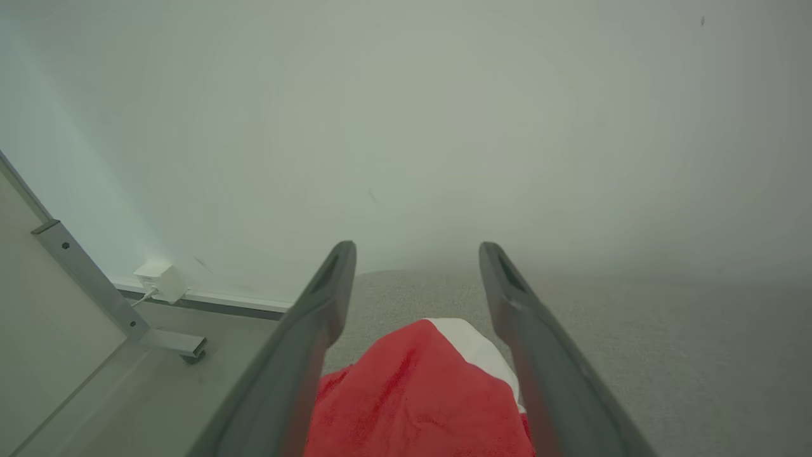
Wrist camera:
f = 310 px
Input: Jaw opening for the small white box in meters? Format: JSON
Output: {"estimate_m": 0.091}
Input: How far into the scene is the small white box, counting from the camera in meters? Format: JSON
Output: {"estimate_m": 0.680}
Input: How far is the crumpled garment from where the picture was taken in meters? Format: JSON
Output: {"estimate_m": 0.206}
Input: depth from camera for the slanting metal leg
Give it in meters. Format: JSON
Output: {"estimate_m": 0.585}
